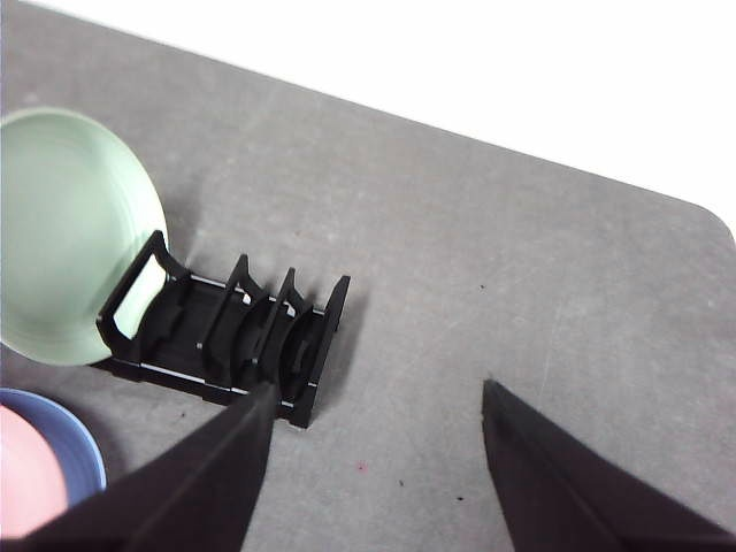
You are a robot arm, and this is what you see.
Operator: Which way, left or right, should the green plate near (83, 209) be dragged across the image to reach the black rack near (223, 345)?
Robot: right
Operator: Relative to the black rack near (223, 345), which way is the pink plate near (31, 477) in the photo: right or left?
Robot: left
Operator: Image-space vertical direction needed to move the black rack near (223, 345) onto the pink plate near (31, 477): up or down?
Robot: down
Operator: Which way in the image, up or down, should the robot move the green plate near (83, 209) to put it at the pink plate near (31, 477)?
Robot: down
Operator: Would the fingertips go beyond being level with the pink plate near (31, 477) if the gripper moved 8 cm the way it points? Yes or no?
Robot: no
